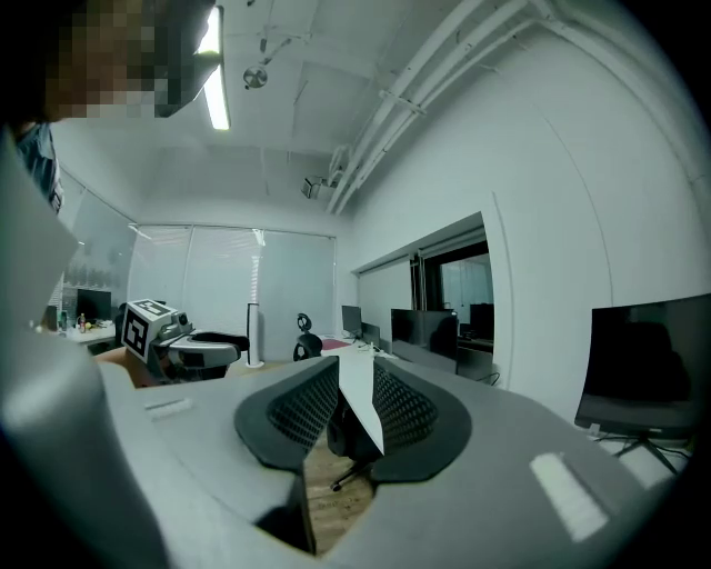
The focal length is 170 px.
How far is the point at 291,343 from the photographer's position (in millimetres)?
2323

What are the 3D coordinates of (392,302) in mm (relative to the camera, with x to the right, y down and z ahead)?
(443, 266, 1871)

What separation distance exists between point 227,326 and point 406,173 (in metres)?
2.938

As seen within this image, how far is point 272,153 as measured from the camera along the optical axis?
2396mm

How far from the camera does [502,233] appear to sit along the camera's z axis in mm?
685

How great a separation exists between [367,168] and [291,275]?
1.780 metres

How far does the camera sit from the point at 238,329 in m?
2.071

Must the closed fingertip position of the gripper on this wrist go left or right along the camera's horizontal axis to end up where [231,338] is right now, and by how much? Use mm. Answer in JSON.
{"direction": "left", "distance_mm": 185}

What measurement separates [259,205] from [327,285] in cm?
170.1

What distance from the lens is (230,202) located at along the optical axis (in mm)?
2190

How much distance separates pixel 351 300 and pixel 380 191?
1.674m

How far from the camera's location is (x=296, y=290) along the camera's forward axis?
2.446 metres

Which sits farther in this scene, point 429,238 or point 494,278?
point 429,238

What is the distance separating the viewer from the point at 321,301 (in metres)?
2.564

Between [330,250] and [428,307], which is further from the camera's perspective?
[330,250]

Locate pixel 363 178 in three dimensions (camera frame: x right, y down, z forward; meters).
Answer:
(0.122, -1.230, 1.860)

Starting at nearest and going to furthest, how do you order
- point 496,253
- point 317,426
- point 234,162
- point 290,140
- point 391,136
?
point 317,426 < point 496,253 < point 391,136 < point 290,140 < point 234,162

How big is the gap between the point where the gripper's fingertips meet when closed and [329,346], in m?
1.939

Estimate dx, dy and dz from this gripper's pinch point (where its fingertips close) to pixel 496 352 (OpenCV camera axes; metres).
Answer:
(0.737, 0.324, 0.562)

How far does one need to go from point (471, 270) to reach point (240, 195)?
3218 millimetres

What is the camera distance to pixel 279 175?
8.096 ft

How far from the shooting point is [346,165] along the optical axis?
205.1cm

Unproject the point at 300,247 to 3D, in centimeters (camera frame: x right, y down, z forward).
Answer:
(-83.5, -50.5, 254.0)

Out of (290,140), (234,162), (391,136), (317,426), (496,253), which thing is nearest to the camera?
(317,426)

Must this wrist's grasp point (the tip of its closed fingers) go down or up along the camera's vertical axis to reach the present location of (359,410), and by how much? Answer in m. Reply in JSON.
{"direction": "down", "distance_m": 0.581}

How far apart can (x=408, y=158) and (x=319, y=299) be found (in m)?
2.183
